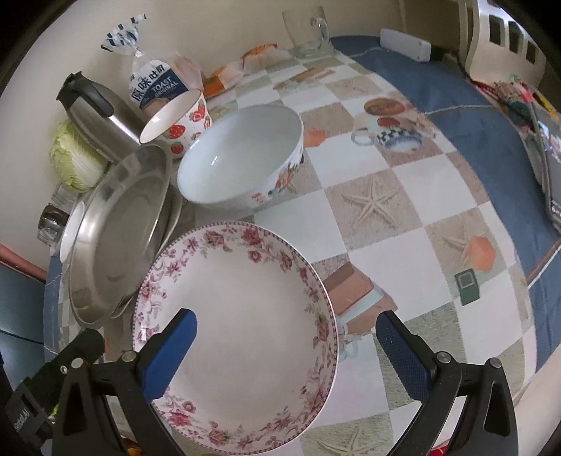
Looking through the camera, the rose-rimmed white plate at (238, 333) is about 0.153m away.
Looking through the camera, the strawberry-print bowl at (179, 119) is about 0.206m away.
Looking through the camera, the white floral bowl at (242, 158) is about 0.194m away.
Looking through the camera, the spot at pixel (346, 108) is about 0.211m away.
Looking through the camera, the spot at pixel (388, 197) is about 0.159m away.
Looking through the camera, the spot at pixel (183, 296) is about 0.177m away.
